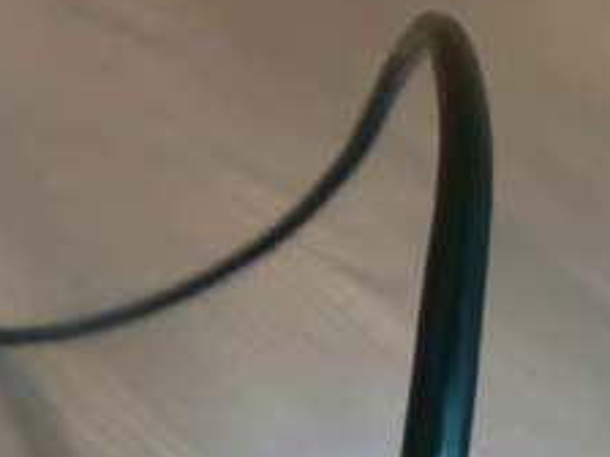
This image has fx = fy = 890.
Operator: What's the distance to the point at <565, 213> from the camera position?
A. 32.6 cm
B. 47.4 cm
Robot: B.
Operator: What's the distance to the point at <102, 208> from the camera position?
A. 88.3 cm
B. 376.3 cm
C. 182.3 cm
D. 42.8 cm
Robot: D.
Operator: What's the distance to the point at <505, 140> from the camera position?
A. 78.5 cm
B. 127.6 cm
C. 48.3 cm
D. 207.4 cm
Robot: C.
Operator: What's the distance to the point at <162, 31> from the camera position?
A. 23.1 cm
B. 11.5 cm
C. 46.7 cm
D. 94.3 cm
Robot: C.
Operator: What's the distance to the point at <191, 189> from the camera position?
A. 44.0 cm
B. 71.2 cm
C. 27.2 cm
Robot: A.
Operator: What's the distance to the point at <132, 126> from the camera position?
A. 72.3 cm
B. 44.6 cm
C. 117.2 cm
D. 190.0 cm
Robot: B.
